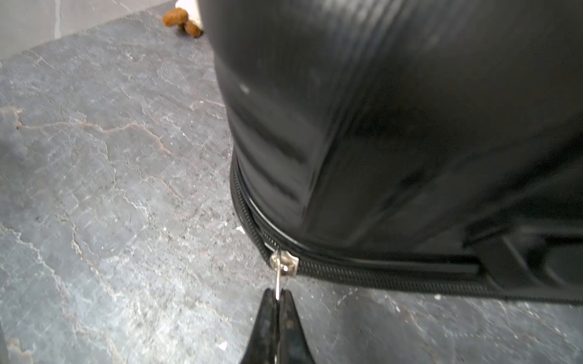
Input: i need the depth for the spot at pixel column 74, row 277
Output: 184 millimetres.
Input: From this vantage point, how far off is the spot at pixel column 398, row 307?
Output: 180 millimetres.
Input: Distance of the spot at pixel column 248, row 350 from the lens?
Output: 68 millimetres.
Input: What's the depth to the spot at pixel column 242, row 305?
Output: 177 millimetres.
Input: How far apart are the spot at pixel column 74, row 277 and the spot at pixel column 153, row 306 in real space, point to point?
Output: 81 millimetres.
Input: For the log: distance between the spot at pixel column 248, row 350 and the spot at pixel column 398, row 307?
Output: 167 millimetres.
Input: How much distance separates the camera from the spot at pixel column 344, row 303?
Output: 179 millimetres.
